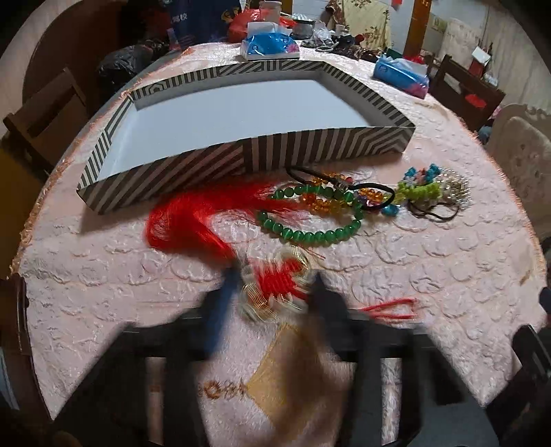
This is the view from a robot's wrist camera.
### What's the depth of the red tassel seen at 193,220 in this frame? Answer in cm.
13.9 centimetres

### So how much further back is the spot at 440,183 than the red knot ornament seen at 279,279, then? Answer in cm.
4.2 centimetres

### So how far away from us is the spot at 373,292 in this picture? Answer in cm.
12.2 centimetres

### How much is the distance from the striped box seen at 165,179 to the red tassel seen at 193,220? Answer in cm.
4.2 centimetres

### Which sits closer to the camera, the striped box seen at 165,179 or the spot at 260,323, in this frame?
the spot at 260,323

